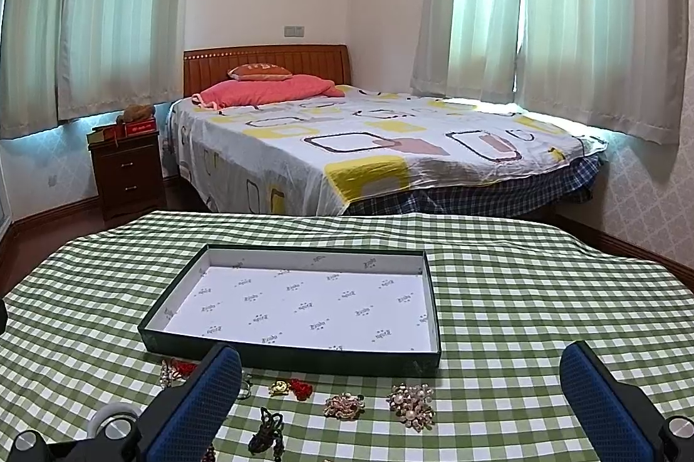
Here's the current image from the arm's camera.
Query: Could you work out how the pearl cluster brooch at <413, 403> must move to reach the pink brooch at <343, 405>, in terms of the camera's left/right, up/down and forward/back?
Result: left 6.2 centimeters, down 0.1 centimeters and back 0.6 centimeters
Query: Please say whether the pearl cluster brooch at <413, 403> is too wide for gripper fingers that open to 9.1 centimeters. Answer yes or no.
Result: no
